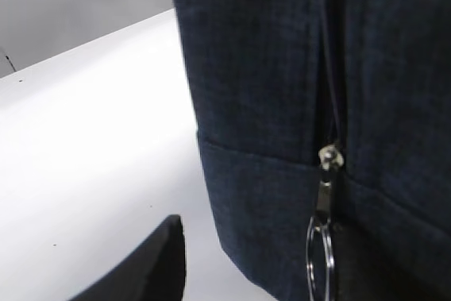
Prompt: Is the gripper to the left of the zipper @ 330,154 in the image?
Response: yes

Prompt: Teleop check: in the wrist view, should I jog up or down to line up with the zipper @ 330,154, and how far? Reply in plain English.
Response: In the tool frame, the up-or-down offset from the tool line to the zipper @ 330,154 is 3.2 centimetres up.

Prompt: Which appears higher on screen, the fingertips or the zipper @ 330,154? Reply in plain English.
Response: The zipper @ 330,154 is higher in the frame.

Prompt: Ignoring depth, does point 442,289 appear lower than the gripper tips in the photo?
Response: Yes.

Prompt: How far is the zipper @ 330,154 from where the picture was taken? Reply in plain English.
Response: Seen from the camera, the zipper @ 330,154 lies at a depth of 10.1 centimetres.

